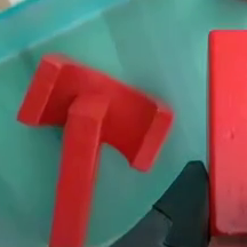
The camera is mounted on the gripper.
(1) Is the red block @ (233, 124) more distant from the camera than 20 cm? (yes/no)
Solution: No.
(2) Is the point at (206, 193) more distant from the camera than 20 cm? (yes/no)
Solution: No.
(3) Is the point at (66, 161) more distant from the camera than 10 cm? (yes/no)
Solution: Yes.
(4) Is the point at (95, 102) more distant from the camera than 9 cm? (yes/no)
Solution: Yes.
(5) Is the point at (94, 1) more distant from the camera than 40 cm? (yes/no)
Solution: No.
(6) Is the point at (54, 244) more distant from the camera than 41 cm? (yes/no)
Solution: No.
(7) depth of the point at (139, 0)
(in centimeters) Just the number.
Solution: 17.8
